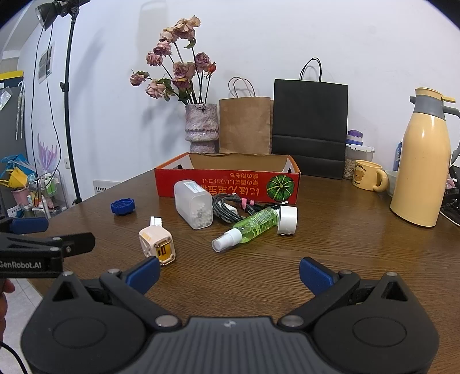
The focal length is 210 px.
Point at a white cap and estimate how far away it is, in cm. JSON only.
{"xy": [233, 235], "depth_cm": 30.1}
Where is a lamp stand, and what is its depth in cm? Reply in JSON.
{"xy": [72, 168], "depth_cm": 81.1}
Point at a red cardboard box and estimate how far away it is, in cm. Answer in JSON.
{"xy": [262, 178], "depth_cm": 45.1}
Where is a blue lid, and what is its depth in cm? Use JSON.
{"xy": [122, 206], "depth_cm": 41.9}
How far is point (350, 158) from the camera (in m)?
0.645
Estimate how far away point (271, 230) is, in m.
0.364
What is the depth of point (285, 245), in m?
0.321
